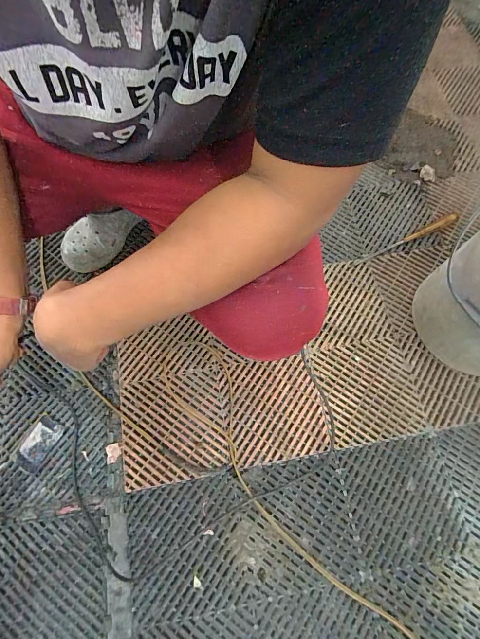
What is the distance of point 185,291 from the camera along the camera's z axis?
25.9 cm

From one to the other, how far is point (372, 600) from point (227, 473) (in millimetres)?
312

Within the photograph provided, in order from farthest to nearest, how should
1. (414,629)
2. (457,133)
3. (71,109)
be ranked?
(457,133)
(414,629)
(71,109)

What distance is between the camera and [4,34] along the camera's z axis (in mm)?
206

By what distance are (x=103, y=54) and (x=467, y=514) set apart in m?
0.805

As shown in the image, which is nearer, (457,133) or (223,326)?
(223,326)

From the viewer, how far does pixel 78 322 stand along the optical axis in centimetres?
26.5

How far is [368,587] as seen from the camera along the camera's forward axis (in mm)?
516

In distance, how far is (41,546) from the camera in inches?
20.98

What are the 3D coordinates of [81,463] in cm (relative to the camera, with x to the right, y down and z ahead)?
(-29.9, 27.2, 57.4)

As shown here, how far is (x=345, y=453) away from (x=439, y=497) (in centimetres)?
17.7

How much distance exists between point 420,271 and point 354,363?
0.282m

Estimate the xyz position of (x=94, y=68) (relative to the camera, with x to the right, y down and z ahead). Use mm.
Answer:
(-103, -177, 214)

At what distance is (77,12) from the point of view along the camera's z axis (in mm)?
184

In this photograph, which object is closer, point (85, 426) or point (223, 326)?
point (223, 326)

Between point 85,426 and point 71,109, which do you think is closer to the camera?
point 71,109

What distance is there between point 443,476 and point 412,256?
47.3 cm

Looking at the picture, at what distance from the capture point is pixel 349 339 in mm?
662

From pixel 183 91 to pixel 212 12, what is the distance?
56 mm

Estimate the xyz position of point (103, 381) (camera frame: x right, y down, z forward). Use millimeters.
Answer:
(-282, 129, 628)

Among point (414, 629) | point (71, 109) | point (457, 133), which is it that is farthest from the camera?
point (457, 133)

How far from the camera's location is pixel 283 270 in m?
0.299

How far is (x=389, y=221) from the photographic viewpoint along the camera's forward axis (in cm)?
76.7
